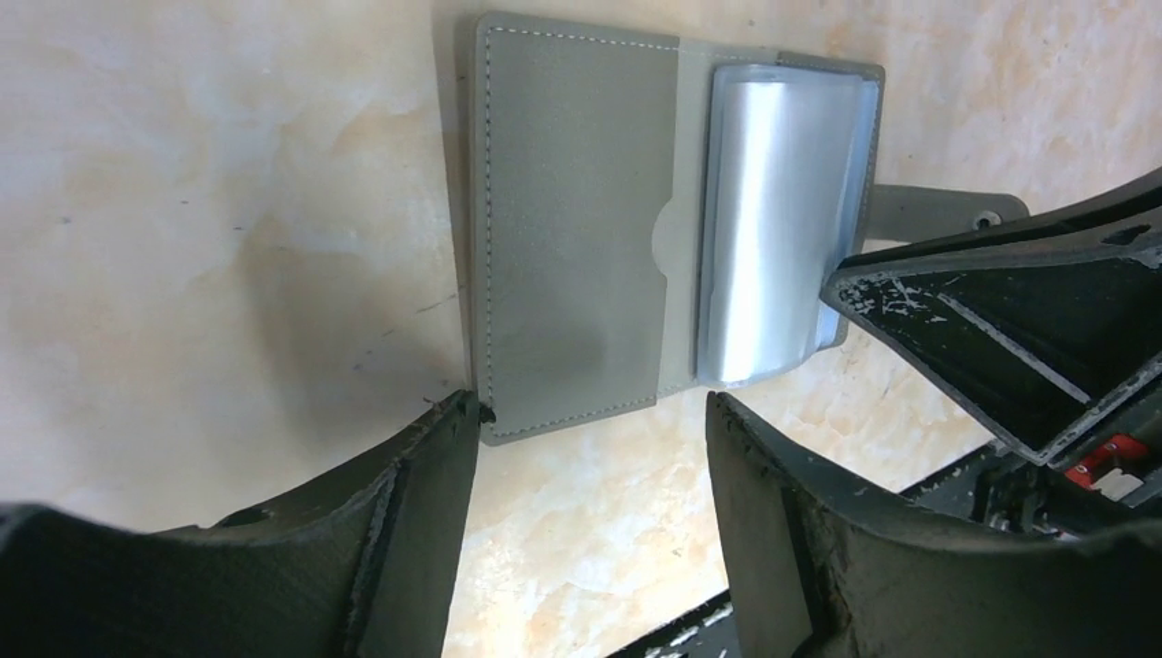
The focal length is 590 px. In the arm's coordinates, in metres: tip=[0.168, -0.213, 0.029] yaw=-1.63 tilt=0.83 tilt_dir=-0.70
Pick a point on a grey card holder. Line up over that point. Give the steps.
Grey card holder: pixel (591, 92)
Where the gripper would land: (550, 383)
Gap right in the image ≈ 0.010 m
Gap up in the image ≈ 0.077 m
Image right, in the arm's axes = (cos(yaw), sin(yaw)) = (cos(-1.63), sin(-1.63)) = (-0.059, -0.998)
Image up, in the arm's axes = (-sin(yaw), cos(yaw)) = (0.998, -0.059)
Move = gap right × image right + gap up × image up = 0.010 × (-0.059, -0.998) + 0.077 × (0.998, -0.059) = (0.076, -0.015) m
New position = tip + move = (0.168, -0.213) + (0.076, -0.015) = (0.244, -0.228) m
Length of the move = √(0.076² + (-0.015)²) = 0.077 m
Lined up to begin with (within 0.02 m)? 0.077 ≥ 0.02, so no
